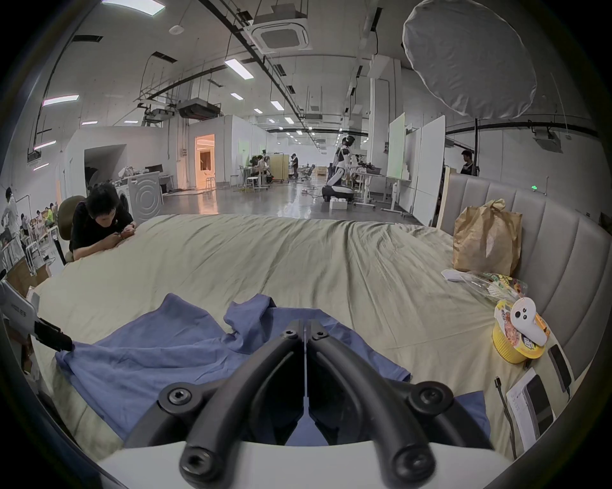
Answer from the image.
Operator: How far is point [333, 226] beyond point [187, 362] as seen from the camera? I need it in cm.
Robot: 64.0 centimetres
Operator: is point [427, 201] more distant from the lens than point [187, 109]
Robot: Nope
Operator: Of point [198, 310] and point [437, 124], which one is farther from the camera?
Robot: Point [437, 124]
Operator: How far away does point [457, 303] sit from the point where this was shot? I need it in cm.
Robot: 34.4 centimetres
